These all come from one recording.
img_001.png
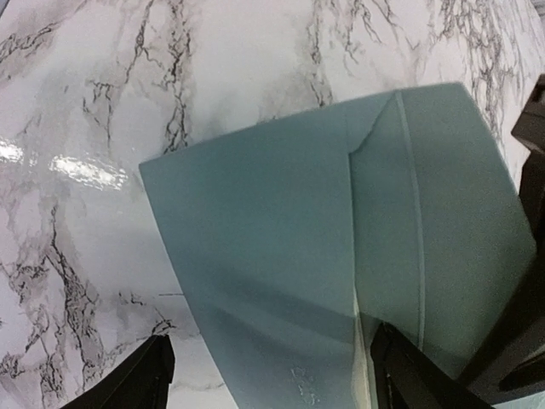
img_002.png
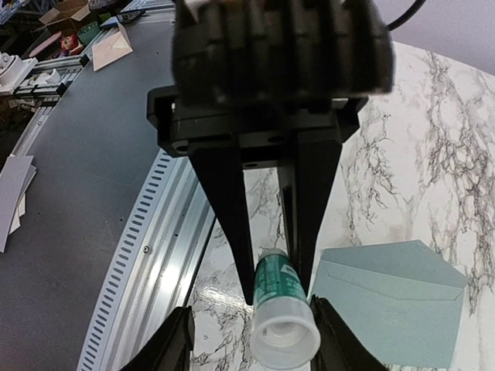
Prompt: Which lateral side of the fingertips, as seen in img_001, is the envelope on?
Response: Right

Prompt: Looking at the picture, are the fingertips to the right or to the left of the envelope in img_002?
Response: Left

